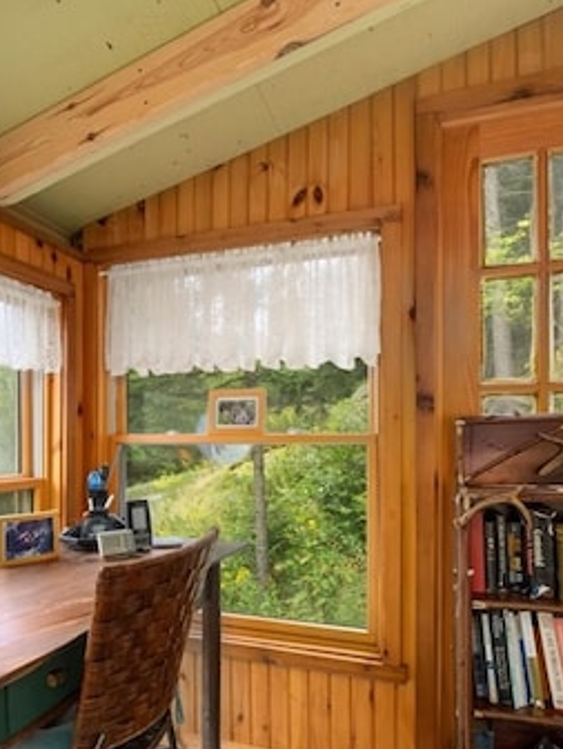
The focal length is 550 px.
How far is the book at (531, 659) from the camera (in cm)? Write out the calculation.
Edge pixels: (522, 610), (541, 708)
Actual size ≈ 28.5 cm
Size in the image = sqrt((541 - 522)^2 + (708 - 610)^2) = 100 px
Distance from the camera = focal length * actual size / size in the image = 550 * 28.5 / 100 = 156.8 cm
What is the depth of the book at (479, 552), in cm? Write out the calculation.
Edge pixels: (476, 513), (478, 594)
Actual size ≈ 24.3 cm
Size in the image = sqrt((478 - 476)^2 + (594 - 513)^2) = 81 px
Distance from the camera = focal length * actual size / size in the image = 550 * 24.3 / 81 = 165.0 cm
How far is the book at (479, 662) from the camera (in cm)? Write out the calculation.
Edge pixels: (480, 611), (480, 700)
Actual size ≈ 26.2 cm
Size in the image = 700 - 611 = 89 px
Distance from the camera = focal length * actual size / size in the image = 550 * 26.2 / 89 = 161.9 cm
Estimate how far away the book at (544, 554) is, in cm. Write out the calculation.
Edge pixels: (541, 510), (542, 599)
Actual size ≈ 25.4 cm
Size in the image = sqrt((542 - 541)^2 + (599 - 510)^2) = 89 px
Distance from the camera = focal length * actual size / size in the image = 550 * 25.4 / 89 = 157.0 cm
